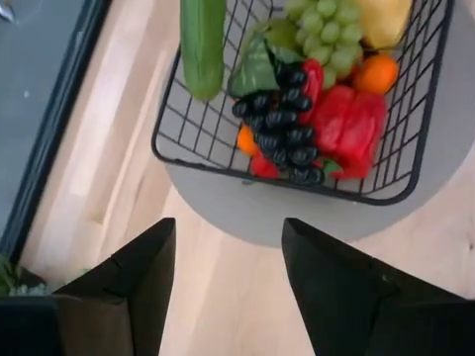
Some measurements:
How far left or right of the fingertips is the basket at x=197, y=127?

From here, 1.0 centimeters to the left.

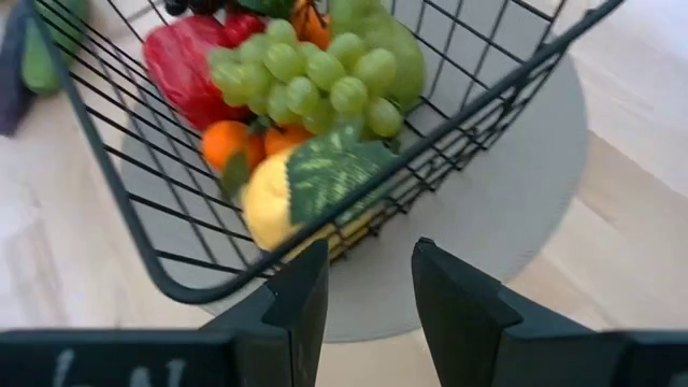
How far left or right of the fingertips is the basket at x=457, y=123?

From here, 2.9 centimeters to the right.

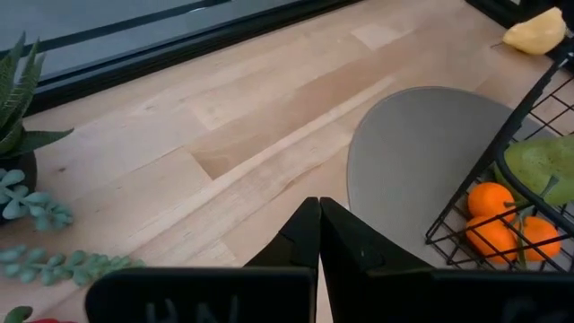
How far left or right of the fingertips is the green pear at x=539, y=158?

From here, 23.5 centimeters to the right.

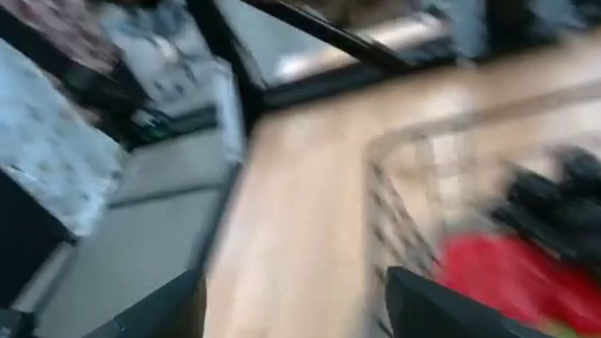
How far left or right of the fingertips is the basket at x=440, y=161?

From here, 17.1 centimeters to the right.

